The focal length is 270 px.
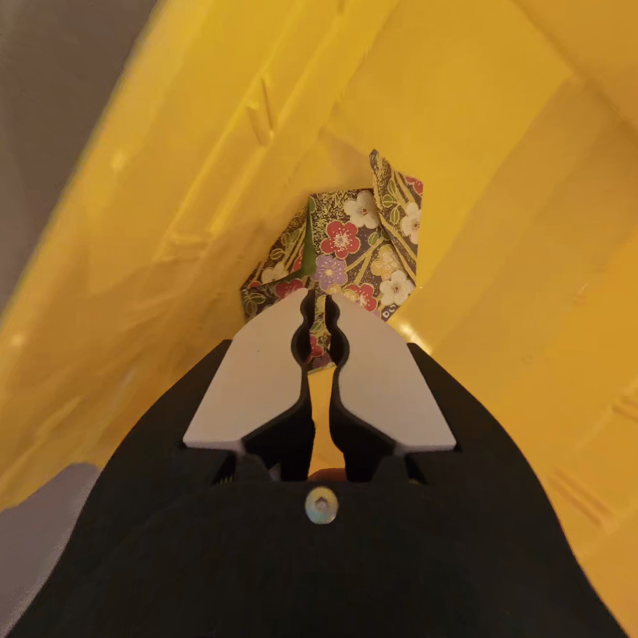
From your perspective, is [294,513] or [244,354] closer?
[294,513]

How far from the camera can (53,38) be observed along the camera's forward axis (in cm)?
12.1

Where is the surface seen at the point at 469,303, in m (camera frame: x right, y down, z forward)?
(0.091, -0.010, 0.165)

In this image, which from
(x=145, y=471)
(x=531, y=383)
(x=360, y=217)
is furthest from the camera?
(x=531, y=383)

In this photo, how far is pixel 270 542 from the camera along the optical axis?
4.5 centimetres

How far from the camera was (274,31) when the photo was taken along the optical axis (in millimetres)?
62

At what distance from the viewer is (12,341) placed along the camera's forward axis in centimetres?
5.2

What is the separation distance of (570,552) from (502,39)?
20.4 centimetres

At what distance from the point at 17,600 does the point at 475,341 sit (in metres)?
0.35

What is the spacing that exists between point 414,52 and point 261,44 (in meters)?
0.12

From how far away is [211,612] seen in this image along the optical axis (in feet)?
0.13

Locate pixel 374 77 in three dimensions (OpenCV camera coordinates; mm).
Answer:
(27, -118, 134)

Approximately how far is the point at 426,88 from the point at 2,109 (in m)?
0.20

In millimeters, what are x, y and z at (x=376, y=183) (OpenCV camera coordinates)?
(27, -64, 129)

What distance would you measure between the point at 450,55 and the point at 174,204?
0.16 metres

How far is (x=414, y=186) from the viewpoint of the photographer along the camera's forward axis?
143mm

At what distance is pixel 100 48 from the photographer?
12.3 centimetres

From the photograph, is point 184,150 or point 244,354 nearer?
point 184,150

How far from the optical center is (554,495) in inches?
5.29

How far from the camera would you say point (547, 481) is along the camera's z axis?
0.457ft

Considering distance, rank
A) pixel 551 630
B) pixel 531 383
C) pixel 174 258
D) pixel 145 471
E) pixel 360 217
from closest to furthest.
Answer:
pixel 551 630 < pixel 145 471 < pixel 174 258 < pixel 360 217 < pixel 531 383

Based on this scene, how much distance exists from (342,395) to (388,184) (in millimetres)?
111
